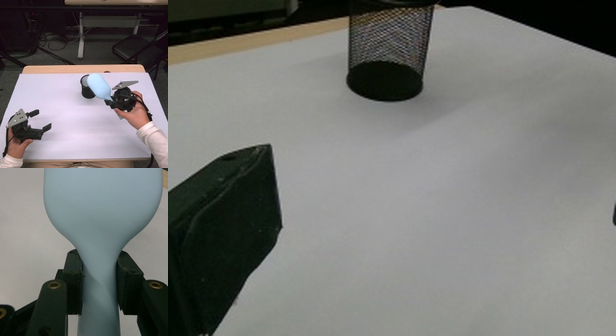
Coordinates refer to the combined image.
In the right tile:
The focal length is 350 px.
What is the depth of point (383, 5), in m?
0.293
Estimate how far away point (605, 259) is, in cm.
23.2
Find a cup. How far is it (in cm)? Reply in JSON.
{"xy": [390, 37], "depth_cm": 31.3}
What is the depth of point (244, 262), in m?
0.077
